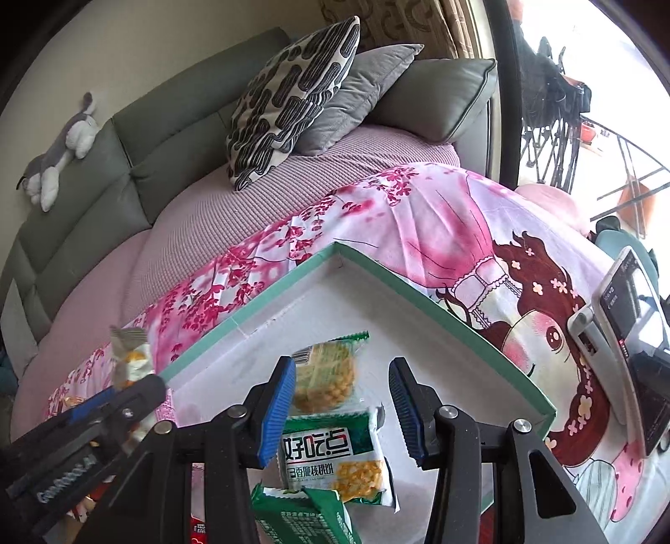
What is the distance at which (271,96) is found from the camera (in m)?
0.368

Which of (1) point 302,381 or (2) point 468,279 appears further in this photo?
(2) point 468,279

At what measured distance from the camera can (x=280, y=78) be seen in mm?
345

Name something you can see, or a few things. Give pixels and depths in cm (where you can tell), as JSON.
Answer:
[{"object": "plush toy", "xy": [62, 155]}, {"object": "holder", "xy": [602, 356]}, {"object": "green biscuit packet", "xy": [335, 456], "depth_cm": 12.6}, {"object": "tray", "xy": [416, 296], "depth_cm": 18.7}, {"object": "clear green-edged biscuit packet", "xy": [326, 373]}]

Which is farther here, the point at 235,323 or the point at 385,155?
the point at 385,155

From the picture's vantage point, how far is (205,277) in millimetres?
322

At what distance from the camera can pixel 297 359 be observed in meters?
0.177

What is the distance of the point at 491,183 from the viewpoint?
0.944 feet

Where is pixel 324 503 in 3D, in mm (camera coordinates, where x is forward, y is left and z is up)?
(88, 7, -94)

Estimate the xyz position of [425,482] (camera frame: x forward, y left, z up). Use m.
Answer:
(0.123, -0.054, -0.117)

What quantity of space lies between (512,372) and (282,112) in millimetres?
512

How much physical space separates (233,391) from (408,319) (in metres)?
0.161

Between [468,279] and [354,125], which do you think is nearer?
[468,279]

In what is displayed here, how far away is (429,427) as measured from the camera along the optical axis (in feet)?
0.228

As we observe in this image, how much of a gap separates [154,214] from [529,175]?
1.725 metres

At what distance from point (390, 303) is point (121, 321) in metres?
0.561

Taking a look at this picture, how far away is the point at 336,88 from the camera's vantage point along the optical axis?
39.3 centimetres

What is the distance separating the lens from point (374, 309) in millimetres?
215
